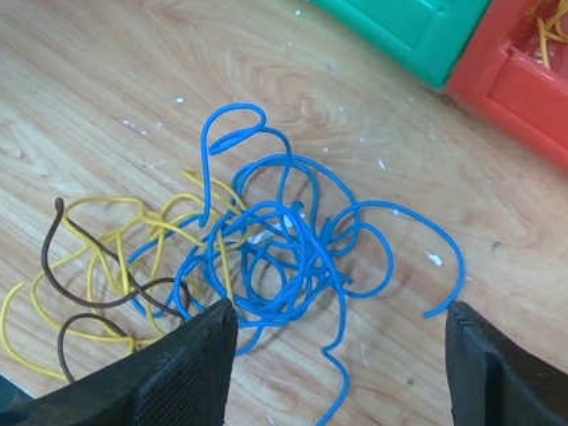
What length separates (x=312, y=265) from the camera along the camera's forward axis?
22.4cm

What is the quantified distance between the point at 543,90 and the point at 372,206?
0.270ft

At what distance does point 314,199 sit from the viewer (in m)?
0.25

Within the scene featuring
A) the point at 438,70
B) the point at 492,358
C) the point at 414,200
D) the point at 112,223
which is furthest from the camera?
the point at 112,223

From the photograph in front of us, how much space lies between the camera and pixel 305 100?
26.0 centimetres

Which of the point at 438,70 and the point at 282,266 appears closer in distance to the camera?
the point at 438,70

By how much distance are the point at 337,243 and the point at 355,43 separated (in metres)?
0.09

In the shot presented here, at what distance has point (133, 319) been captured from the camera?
0.25m

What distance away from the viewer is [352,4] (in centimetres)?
22.8

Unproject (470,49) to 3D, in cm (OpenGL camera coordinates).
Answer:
(6.8, 5.9, -20.4)

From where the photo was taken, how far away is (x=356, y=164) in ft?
0.82

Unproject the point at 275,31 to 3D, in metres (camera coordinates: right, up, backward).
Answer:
(-0.003, 0.082, -0.270)

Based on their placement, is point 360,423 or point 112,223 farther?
point 112,223

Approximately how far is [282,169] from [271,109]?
2.9 centimetres

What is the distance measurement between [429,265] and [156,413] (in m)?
0.16

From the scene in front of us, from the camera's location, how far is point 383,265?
23.7 centimetres

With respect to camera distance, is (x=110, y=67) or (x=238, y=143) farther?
(x=110, y=67)

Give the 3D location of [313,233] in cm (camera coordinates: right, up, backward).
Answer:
(1.3, -0.9, -24.3)

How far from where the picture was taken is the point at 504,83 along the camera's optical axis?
203mm

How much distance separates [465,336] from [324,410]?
128 millimetres

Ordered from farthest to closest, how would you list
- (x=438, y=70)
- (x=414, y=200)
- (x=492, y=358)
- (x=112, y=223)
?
(x=112, y=223) > (x=414, y=200) > (x=438, y=70) > (x=492, y=358)

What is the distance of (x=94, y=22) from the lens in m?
0.29

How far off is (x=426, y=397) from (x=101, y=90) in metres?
0.20
